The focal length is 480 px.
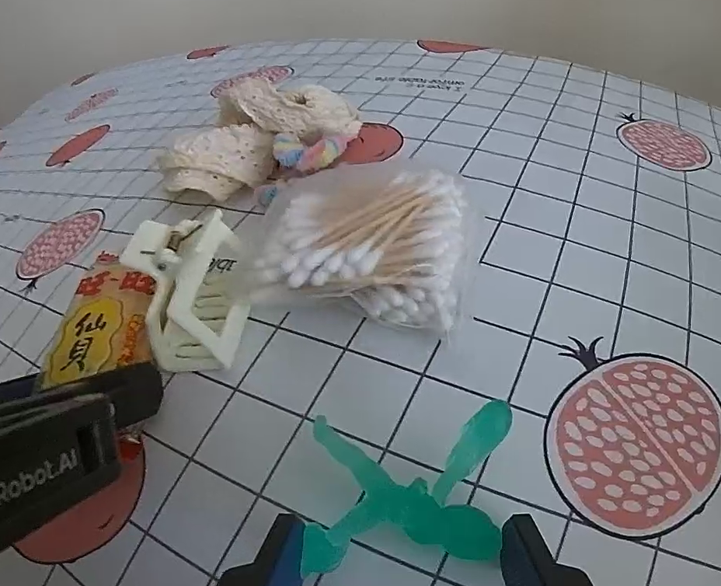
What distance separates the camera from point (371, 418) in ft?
0.476

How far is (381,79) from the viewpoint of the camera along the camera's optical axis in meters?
0.339

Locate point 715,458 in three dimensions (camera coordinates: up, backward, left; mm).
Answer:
(-47, -115, -114)

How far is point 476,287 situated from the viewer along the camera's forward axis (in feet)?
0.582

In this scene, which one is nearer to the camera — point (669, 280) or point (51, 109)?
point (669, 280)

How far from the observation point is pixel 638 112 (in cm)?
27.7

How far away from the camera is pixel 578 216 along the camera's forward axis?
0.661 feet

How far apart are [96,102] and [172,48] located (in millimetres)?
215

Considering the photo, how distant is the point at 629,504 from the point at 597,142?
212 millimetres

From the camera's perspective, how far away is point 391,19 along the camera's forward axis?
1.565 feet

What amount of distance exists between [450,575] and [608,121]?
0.928 feet

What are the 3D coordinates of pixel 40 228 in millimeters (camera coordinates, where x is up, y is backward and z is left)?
(59, -285, 226)

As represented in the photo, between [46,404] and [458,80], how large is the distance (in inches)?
12.81

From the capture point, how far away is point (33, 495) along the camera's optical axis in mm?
62

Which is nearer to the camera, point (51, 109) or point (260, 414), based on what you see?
point (260, 414)

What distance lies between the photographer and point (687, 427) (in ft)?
0.410

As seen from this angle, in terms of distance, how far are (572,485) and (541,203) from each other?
13.5 cm

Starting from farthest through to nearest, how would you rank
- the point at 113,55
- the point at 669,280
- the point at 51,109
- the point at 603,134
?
the point at 113,55
the point at 51,109
the point at 603,134
the point at 669,280

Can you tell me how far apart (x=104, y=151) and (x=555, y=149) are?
0.337 m

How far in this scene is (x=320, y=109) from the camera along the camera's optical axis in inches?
9.86

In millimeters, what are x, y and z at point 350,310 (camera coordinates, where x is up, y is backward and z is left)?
(-6, -177, 4)

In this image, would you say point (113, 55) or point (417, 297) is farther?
point (113, 55)

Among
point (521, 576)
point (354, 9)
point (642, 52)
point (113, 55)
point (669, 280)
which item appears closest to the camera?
point (521, 576)
